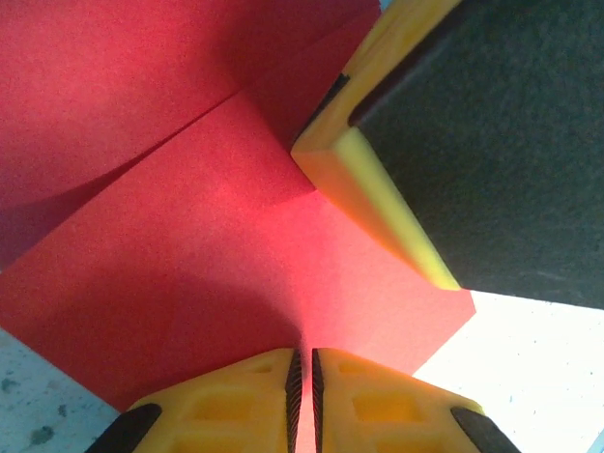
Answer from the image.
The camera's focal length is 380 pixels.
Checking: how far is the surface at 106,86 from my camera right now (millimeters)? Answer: approximately 63 millimeters
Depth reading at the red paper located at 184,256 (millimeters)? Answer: approximately 72 millimeters
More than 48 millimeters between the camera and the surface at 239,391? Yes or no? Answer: yes
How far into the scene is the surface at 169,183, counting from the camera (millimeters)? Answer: approximately 69 millimeters
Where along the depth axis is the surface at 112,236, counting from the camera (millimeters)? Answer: approximately 65 millimeters
